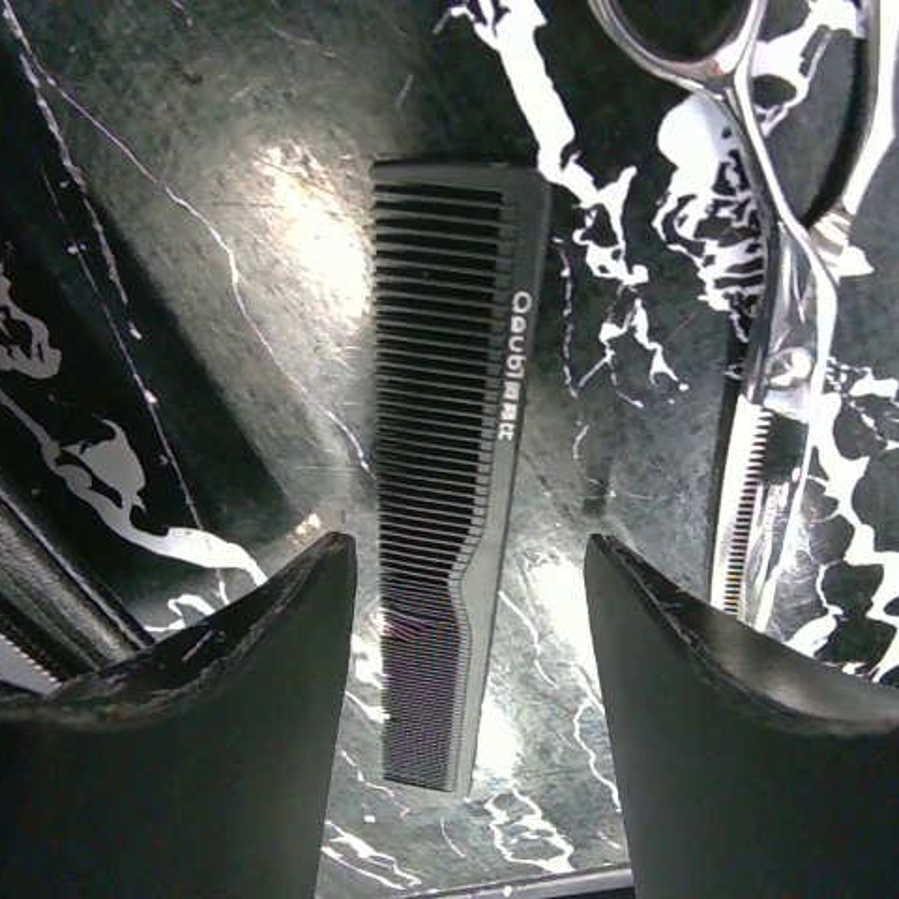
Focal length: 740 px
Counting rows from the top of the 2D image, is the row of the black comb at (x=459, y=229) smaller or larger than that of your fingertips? smaller
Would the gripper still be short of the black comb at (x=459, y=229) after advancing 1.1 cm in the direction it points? yes
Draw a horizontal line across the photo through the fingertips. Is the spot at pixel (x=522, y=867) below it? yes
